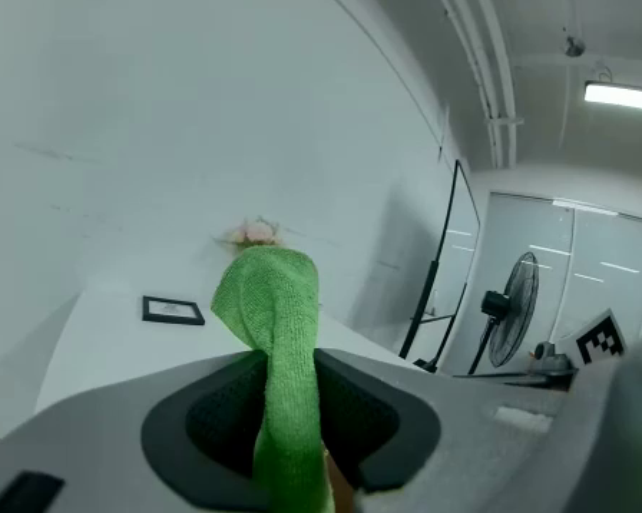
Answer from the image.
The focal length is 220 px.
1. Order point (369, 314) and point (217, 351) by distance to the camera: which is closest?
Point (217, 351).
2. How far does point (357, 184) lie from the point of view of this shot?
38.0 inches.
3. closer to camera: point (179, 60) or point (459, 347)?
Point (179, 60).
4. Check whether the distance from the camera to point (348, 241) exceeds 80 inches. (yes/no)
No.
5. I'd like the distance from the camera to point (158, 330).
15.0 inches.
